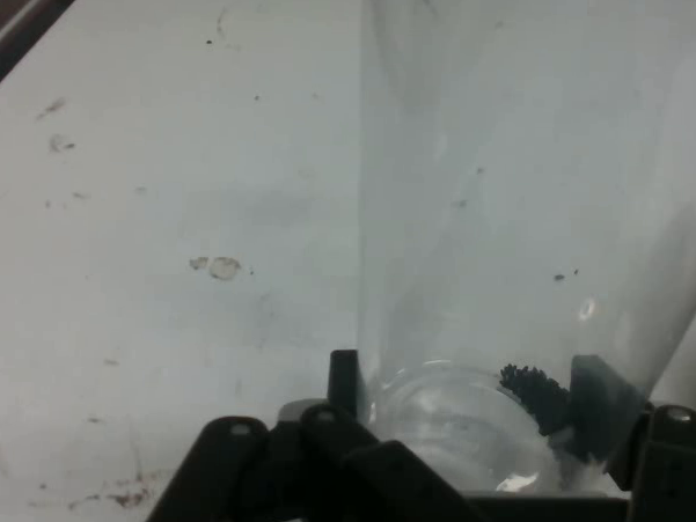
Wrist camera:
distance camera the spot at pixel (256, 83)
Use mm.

378 mm

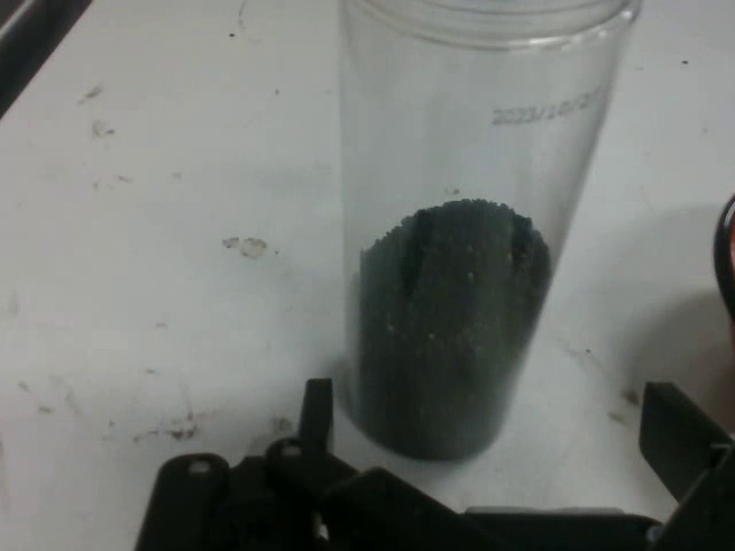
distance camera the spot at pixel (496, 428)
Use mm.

246 mm

